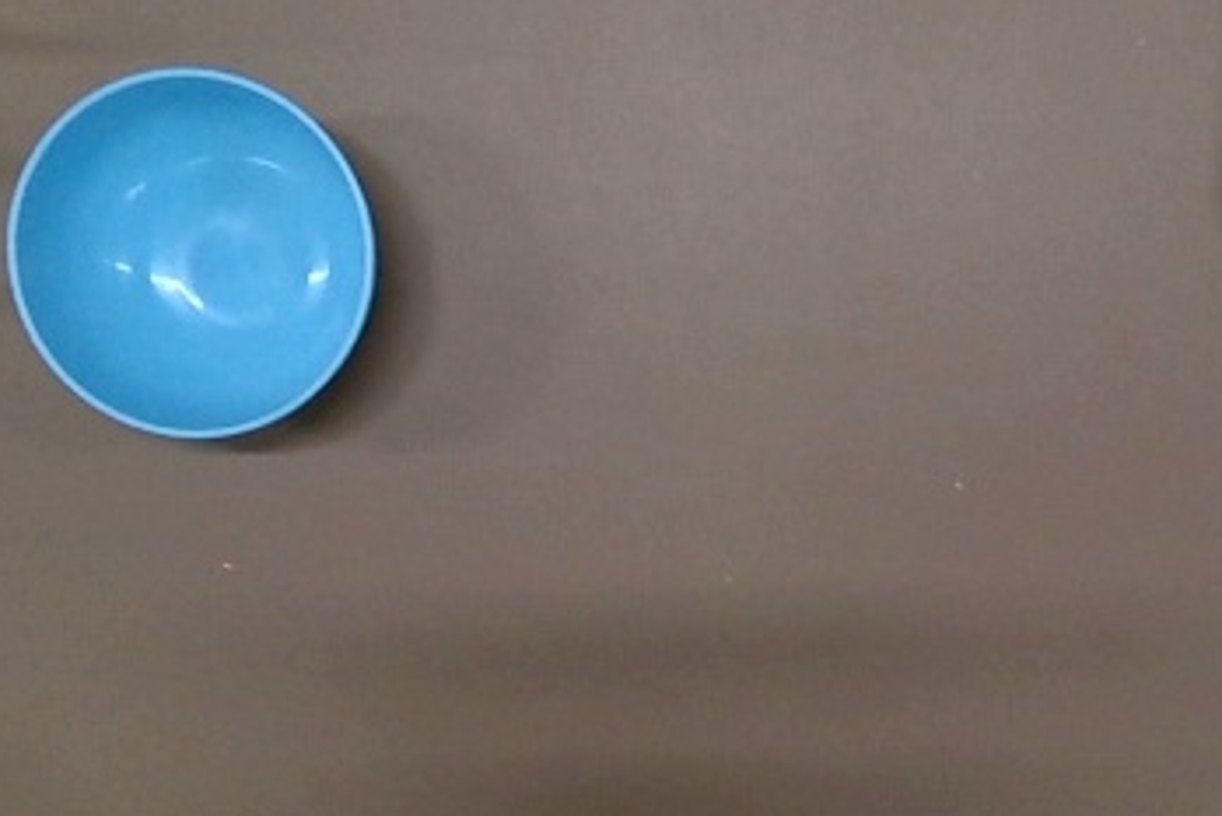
Is a finger opening of 300 millimetres wide enough for the blue bowl at (194, 246)? Write 1 for yes and 0 for no. -> 1
Right or left: which way would the blue bowl at (194, 246) need to move to be horizontally centred in the frame? -> right
